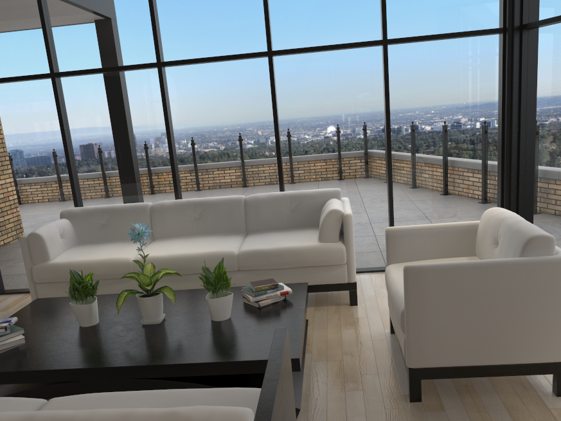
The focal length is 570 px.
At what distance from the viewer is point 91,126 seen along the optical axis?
5336 millimetres

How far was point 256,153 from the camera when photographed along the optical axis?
207 inches

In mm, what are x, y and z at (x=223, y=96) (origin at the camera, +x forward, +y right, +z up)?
(5194, -507, 1012)

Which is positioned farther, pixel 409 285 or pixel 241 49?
pixel 241 49

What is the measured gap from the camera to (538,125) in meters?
4.76

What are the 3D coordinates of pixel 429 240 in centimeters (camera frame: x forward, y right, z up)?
(369, 97, -20)

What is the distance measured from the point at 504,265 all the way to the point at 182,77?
136 inches

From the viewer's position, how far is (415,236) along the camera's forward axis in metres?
3.70

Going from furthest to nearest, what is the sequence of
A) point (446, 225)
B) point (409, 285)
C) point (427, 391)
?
point (446, 225), point (427, 391), point (409, 285)

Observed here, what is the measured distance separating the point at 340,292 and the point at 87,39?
3164mm

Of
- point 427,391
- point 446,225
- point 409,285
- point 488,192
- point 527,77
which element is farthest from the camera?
point 488,192

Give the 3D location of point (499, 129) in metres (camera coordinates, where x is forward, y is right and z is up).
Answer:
(5.05, 1.92, 0.70)

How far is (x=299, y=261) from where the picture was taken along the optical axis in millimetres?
4393

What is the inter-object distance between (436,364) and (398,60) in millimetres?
2994

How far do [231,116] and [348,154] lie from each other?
1.11 meters

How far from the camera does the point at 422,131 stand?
5.11 metres

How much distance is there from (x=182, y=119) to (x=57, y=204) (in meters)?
1.49

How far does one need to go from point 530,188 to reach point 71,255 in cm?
395

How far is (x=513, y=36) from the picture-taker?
4.78m

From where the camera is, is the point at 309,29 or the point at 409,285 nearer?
the point at 409,285

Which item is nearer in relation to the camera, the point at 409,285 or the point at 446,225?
the point at 409,285

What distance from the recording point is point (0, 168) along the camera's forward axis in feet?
18.0

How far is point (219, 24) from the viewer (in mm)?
5090
